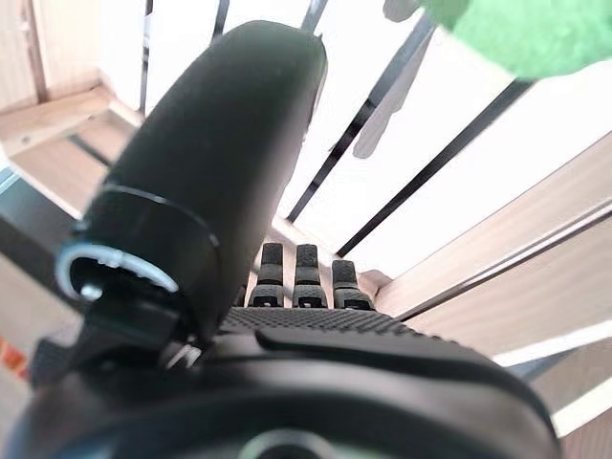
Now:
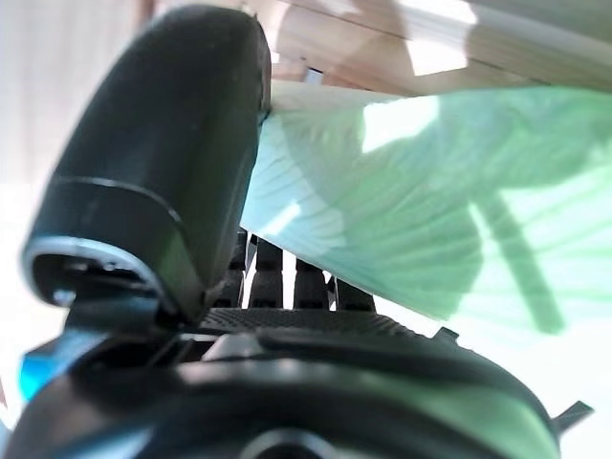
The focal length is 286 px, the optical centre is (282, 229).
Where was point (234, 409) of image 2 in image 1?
on the gripper
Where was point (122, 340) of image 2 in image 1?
on the gripper
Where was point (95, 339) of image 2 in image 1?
moved
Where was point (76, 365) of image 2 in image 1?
on the gripper
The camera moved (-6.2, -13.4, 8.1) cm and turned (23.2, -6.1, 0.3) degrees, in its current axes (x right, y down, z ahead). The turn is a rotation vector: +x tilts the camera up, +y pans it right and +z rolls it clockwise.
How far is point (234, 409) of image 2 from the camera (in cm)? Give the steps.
Match in image 1: it moves with the camera, so can't triangulate
Estimated depth ≈ 4.3 cm
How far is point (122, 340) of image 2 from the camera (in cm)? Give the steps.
Match in image 1: it moves with the camera, so can't triangulate
Estimated depth ≈ 4.9 cm
